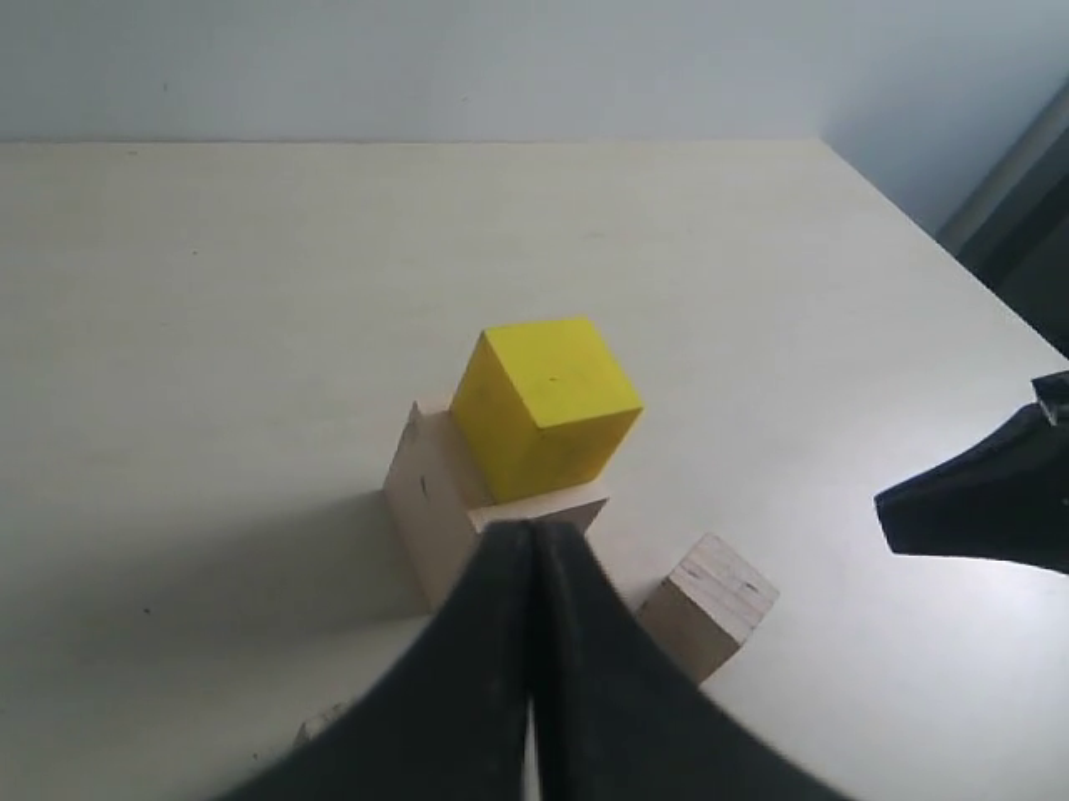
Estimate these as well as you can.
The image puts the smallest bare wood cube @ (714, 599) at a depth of 16.7 inches.
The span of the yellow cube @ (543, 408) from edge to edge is 3.1 inches.
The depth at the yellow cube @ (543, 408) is 13.8 inches.
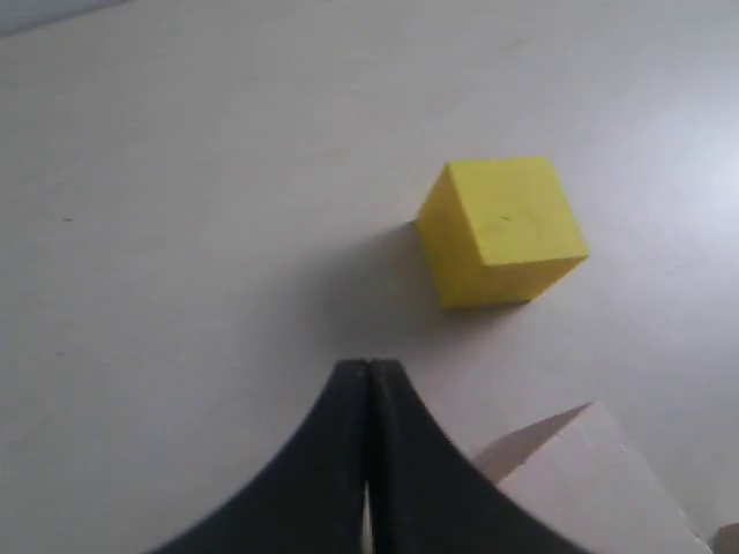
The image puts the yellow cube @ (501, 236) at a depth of 10.9 inches.
